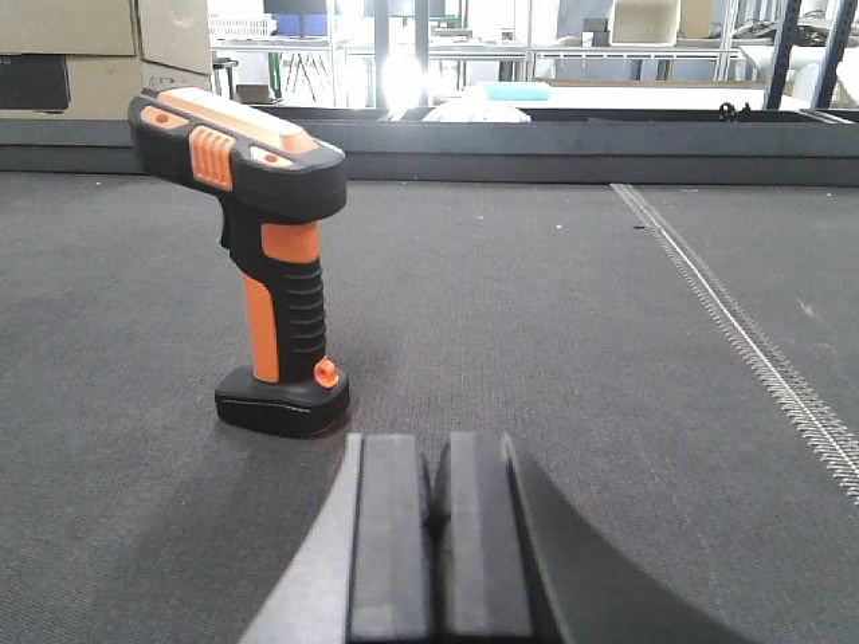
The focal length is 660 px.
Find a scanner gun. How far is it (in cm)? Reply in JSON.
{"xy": [262, 256], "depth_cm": 33.9}
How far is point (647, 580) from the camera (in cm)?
8.0
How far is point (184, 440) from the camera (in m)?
0.369
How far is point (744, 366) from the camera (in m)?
0.451
